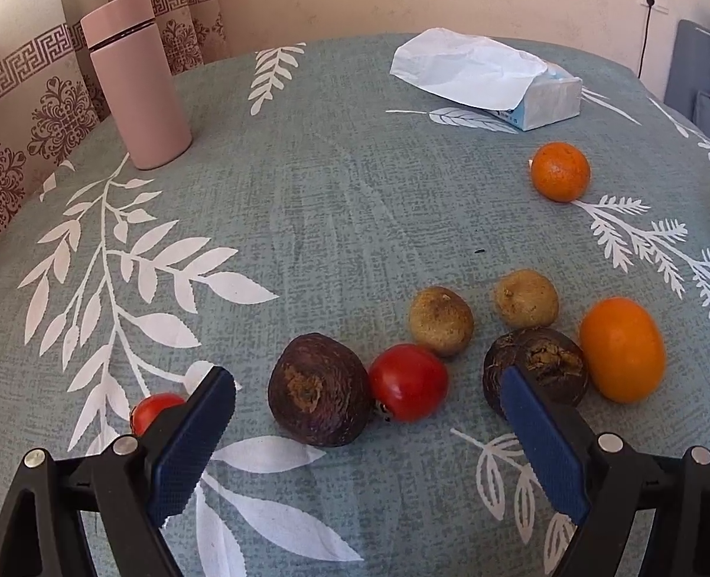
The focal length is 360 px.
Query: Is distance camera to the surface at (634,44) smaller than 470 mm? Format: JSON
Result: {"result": false}
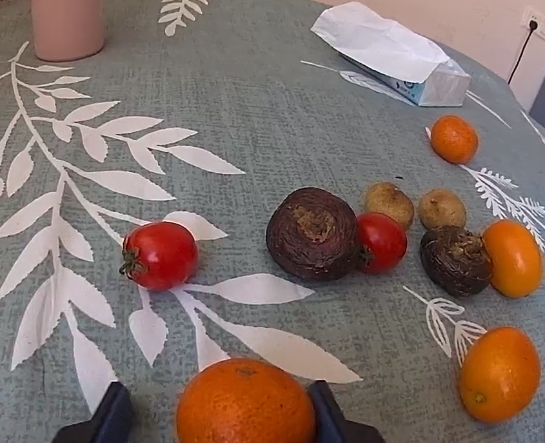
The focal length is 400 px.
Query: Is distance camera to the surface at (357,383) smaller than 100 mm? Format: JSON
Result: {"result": false}
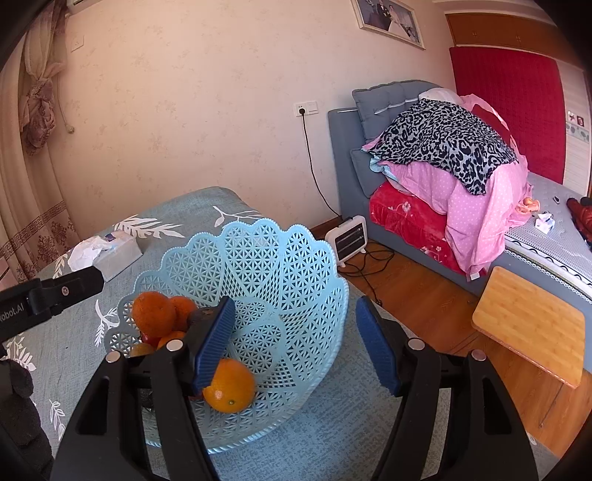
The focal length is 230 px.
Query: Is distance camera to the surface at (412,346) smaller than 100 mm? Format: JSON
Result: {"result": true}
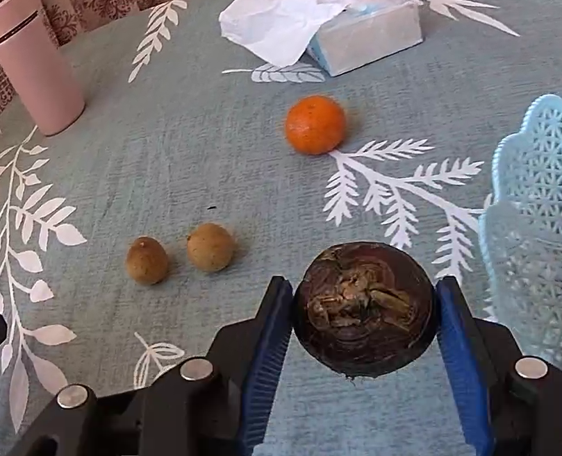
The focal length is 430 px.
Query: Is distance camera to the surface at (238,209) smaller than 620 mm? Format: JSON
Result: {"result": true}
